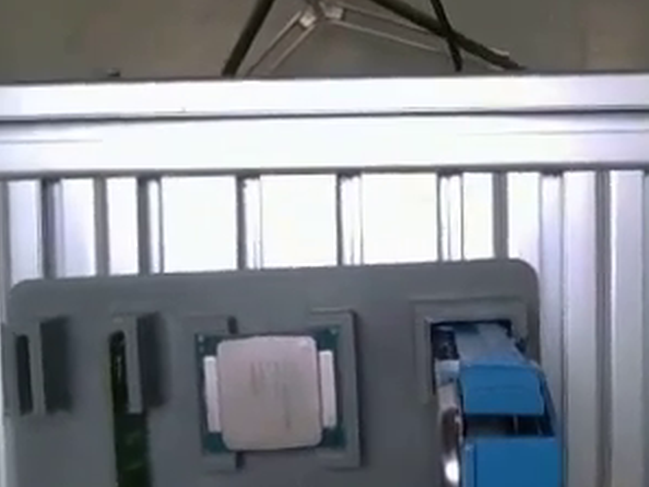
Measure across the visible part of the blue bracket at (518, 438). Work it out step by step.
Real size: about 2.0 cm
Opposite edges: (464, 449), (557, 432)
Size in the image = sqrt((557 - 464)^2 + (449 - 432)^2) = 95 px
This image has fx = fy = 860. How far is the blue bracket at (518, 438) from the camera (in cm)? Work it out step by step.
Depth = focal length * real size / size in the image = 860 * 2.0 / 95 = 18.1 cm
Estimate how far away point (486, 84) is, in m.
0.33
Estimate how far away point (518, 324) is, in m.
0.31
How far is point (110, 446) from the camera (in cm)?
30.6
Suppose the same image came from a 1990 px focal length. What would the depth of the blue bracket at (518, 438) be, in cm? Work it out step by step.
Depth = focal length * real size / size in the image = 1990 * 2.0 / 95 = 41.9 cm
